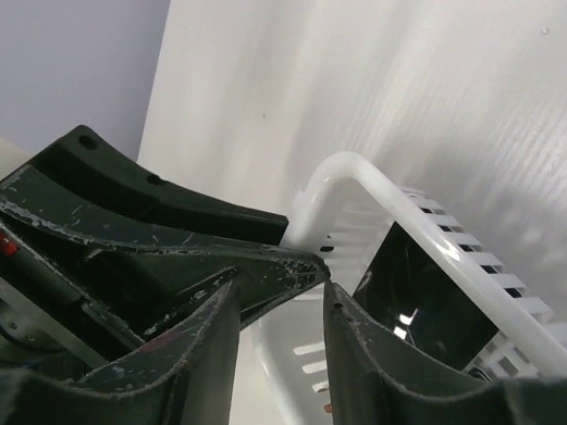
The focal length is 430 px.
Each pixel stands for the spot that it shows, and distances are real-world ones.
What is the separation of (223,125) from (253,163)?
65mm

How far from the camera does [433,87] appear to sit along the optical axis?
0.18m

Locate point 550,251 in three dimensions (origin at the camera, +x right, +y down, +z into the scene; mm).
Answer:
(85, 12, 132)

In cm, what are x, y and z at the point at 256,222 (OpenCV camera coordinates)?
(-1.1, 0.4, 18.0)

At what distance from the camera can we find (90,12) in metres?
0.54

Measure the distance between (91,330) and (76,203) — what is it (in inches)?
2.06

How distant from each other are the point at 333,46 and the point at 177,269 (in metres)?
0.15

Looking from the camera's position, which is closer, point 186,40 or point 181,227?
point 181,227

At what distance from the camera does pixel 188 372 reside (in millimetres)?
73

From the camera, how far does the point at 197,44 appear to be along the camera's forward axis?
42.1cm

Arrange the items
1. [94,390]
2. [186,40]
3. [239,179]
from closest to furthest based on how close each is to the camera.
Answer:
1. [94,390]
2. [239,179]
3. [186,40]

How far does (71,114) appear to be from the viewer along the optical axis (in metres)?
0.59

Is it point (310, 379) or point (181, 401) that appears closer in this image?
point (181, 401)

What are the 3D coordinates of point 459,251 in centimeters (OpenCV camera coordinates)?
(4.7, 1.1, 11.3)

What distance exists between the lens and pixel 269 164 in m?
0.29

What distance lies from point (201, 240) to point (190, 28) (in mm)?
341

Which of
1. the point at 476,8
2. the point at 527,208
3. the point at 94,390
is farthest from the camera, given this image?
the point at 476,8

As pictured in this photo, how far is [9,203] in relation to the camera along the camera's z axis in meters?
0.15

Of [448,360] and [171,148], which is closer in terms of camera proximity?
[448,360]

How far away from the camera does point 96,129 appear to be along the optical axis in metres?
0.62

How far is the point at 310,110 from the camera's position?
0.827 feet

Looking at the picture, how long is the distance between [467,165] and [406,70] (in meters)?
0.06

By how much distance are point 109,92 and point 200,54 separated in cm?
24.8
